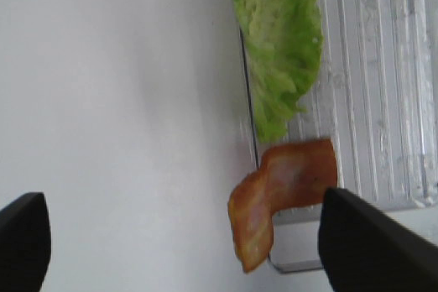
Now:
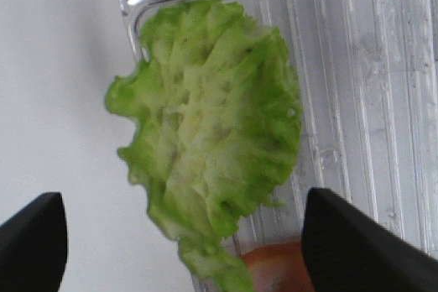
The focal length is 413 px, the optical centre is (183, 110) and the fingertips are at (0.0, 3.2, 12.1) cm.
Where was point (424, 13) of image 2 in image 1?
out of view
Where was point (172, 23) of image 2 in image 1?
out of view
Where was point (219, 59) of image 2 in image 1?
out of view
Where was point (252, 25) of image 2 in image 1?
out of view
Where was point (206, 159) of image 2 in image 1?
[258, 63]
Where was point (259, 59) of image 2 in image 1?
[296, 2]
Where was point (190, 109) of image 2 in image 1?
[255, 17]
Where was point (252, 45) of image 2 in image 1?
out of view
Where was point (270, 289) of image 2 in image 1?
[292, 179]
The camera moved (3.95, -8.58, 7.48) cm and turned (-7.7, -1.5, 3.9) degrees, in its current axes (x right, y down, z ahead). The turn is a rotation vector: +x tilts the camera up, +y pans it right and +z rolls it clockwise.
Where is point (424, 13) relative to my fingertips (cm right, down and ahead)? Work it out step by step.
Match in image 1: out of view, so can't triangulate
Depth ≈ 17.2 cm
Right of the camera = (x − centre x) × depth ÷ focal length = (424 − 183) × 17.2 ÷ 413 = 10.0 cm
Down from the camera = (y − centre y) × depth ÷ focal length = (13 − 110) × 17.2 ÷ 413 = -4.0 cm
Offset = (right, down, depth) − fingertips = (10.0, -4.0, 17.2) − (0.0, 3.2, 12.1) = (10.0, -7.2, 5.1) cm
Between the fingers? no
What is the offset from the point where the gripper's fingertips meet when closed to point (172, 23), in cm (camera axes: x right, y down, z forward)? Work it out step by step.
Match in image 1: out of view, so can't triangulate
Depth ≈ 12.8 cm
Right of the camera = (x − centre x) × depth ÷ focal length = (172 − 183) × 12.8 ÷ 413 = -0.3 cm
Down from the camera = (y − centre y) × depth ÷ focal length = (23 − 110) × 12.8 ÷ 413 = -2.7 cm
Offset = (right, down, depth) − fingertips = (-0.3, -2.7, 12.8) − (0.0, 3.2, 12.1) = (-0.3, -5.9, 0.7) cm
Between the fingers? no
